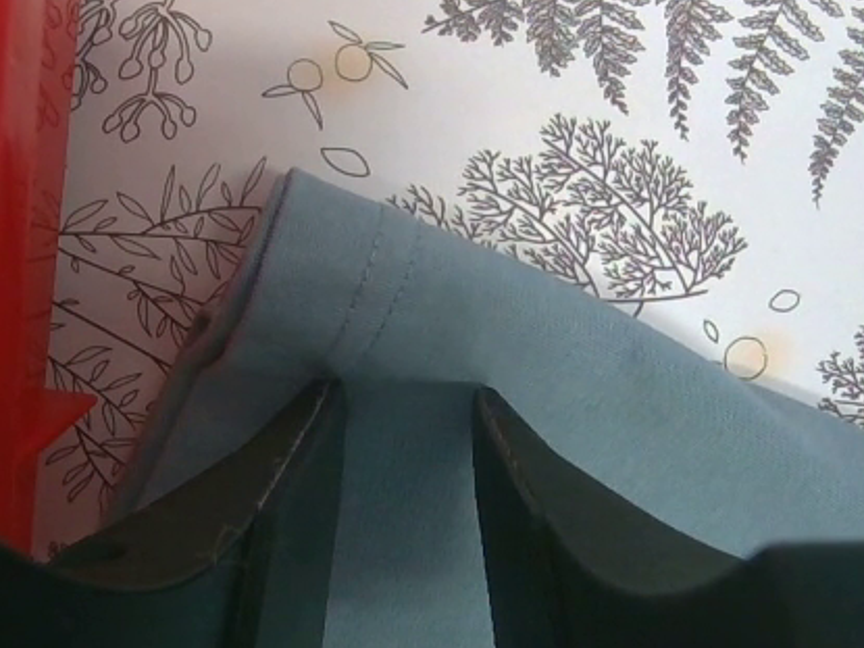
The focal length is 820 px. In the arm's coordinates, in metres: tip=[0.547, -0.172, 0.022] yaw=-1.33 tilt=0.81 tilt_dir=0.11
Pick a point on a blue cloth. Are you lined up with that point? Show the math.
Blue cloth: at (357, 292)
Where the gripper would land if lowered vertically: (400, 404)
Offset right in the image ≈ -0.008 m
Offset up in the image ≈ 0.021 m
Image right, in the arm's axes = (cos(yaw), sin(yaw)) = (cos(-1.33), sin(-1.33)) = (0.238, -0.971)
Image up, in the arm's axes = (-sin(yaw), cos(yaw)) = (0.971, 0.238)
Move = offset right × image right + offset up × image up = -0.008 × (0.238, -0.971) + 0.021 × (0.971, 0.238) = (0.018, 0.013) m
Target = tip + move = (0.547, -0.172) + (0.018, 0.013) = (0.565, -0.159) m
Length of the move = √(0.018² + 0.013²) = 0.022 m
Lined up (within 0.02 m)? 0.022 ≥ 0.02, so no
